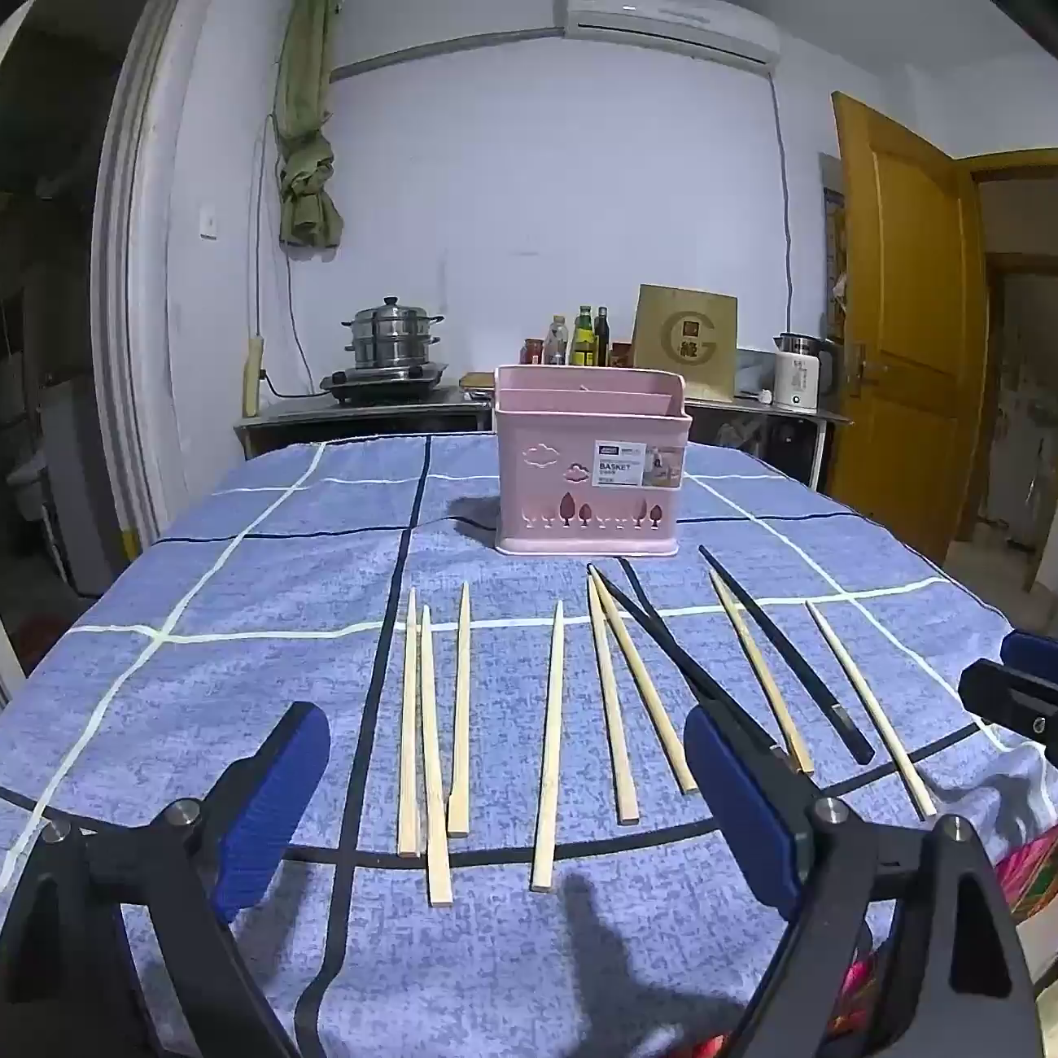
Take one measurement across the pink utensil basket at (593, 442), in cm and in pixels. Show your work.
Actual size ≈ 13.8 cm
Edge pixels: (499, 460), (683, 460)
Size in pixels = 683 − 499 = 184 px
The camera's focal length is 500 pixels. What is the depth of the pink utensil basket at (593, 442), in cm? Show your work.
Depth = focal length × actual size / size in pixels = 500 × 13.8 / 184 = 37.5 cm
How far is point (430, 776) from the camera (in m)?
0.191
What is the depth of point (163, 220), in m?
0.747
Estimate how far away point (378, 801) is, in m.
0.178
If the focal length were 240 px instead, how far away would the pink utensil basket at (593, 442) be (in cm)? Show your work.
Depth = focal length × actual size / size in pixels = 240 × 13.8 / 184 = 18.0 cm
